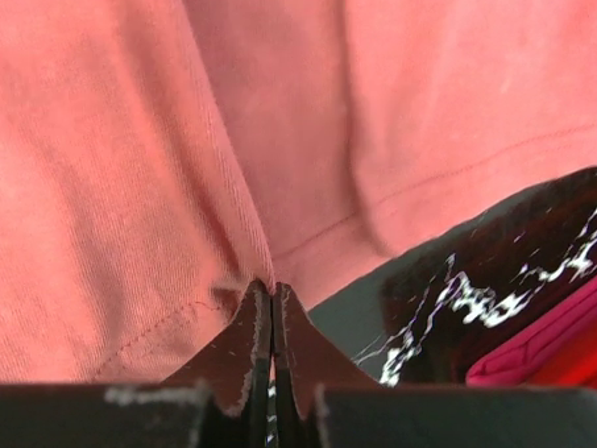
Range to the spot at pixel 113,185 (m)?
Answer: 0.127 m.
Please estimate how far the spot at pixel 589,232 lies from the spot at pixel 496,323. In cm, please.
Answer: 6.4 cm.
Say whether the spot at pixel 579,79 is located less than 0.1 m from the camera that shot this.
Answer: No.
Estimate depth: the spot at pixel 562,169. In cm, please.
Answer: 19.7 cm.
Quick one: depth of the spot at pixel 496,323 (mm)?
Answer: 252 mm.
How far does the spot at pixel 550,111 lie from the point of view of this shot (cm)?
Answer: 18.5 cm.
